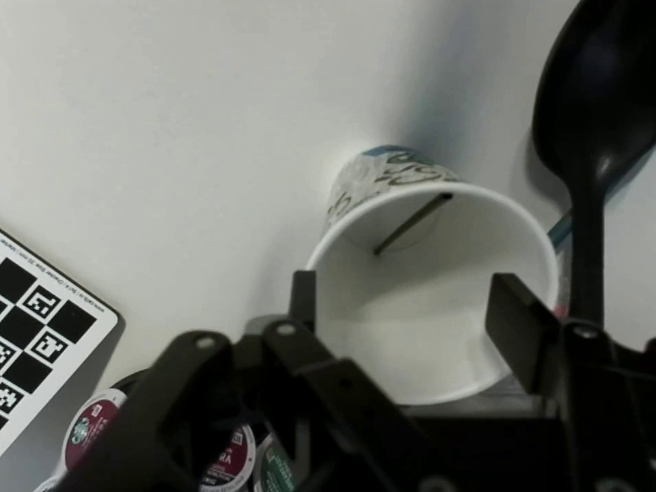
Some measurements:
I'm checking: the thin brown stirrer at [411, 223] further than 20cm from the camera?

Yes

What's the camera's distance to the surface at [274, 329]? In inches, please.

4.8in

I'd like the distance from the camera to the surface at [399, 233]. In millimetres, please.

277mm

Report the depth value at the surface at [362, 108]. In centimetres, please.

25.6cm

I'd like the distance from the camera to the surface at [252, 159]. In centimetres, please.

26.5cm

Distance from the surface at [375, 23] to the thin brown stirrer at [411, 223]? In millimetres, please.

102mm

